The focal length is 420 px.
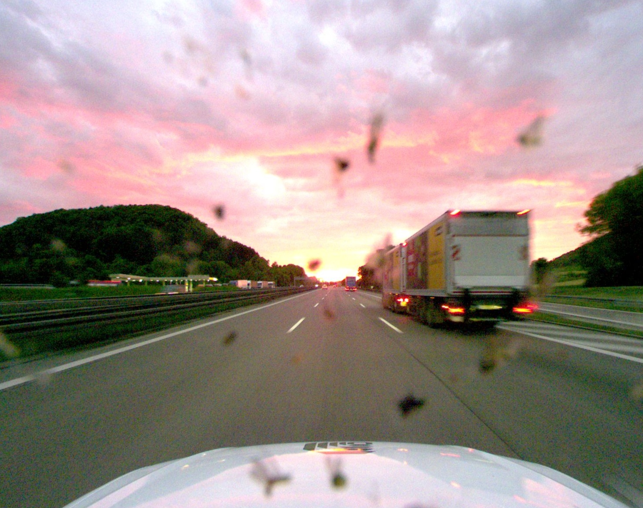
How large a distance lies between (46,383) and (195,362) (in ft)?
8.73

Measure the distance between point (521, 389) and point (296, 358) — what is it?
470 centimetres

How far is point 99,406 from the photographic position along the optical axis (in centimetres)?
561

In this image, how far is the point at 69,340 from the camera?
37.7 feet

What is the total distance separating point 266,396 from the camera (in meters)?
5.95

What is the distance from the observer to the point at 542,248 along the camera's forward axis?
11709 mm

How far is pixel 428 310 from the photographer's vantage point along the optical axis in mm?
15523

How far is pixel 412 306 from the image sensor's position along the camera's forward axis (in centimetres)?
1872

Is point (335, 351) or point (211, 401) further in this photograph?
point (335, 351)

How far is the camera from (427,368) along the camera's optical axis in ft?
25.1

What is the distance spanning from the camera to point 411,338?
41.7 ft

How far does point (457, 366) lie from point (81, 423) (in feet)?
20.3

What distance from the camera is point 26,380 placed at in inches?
288

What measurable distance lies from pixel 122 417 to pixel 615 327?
678 inches

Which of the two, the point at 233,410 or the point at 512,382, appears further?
the point at 512,382

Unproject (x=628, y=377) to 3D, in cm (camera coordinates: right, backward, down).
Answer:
(505, -671, 201)

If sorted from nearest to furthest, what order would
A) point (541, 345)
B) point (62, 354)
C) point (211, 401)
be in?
point (211, 401), point (62, 354), point (541, 345)

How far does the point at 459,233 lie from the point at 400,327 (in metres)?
5.34

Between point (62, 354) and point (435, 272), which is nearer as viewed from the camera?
point (62, 354)

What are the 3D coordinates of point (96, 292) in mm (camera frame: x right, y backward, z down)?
(-27242, -51947, 4733)

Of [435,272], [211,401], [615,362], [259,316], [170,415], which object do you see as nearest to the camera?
[170,415]

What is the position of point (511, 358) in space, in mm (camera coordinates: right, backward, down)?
(4016, -8717, 2183)

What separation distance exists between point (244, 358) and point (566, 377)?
6236mm
